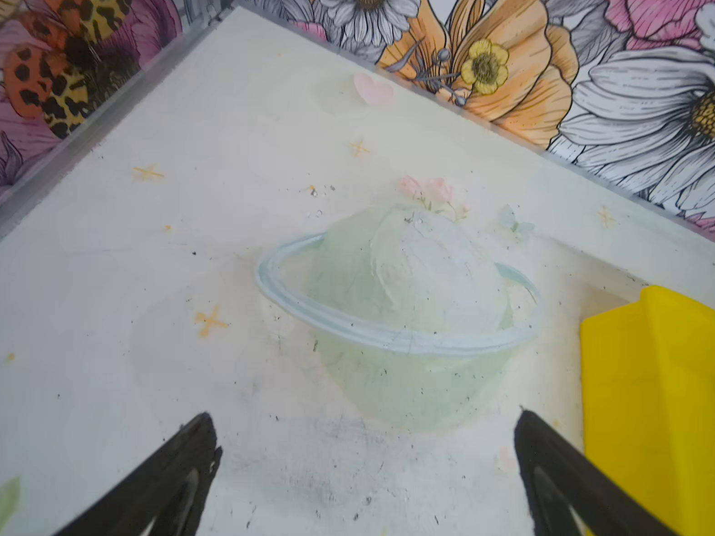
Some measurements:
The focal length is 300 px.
Query: What's the distance from my viewpoint to the spot at pixel (x=161, y=507)?
Result: Approx. 7.4 cm.
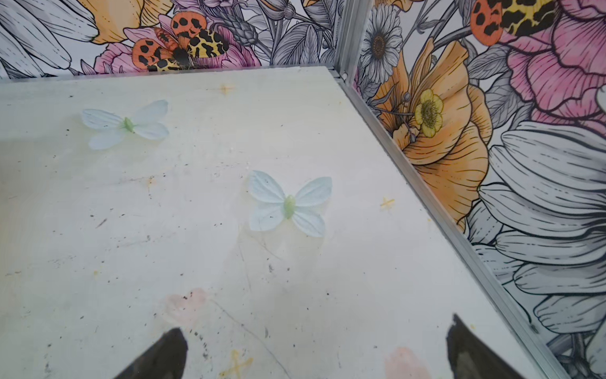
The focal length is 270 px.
Query: What's the distance from my viewpoint to the spot at pixel (x=8, y=197)?
Result: Approx. 28.4 cm.
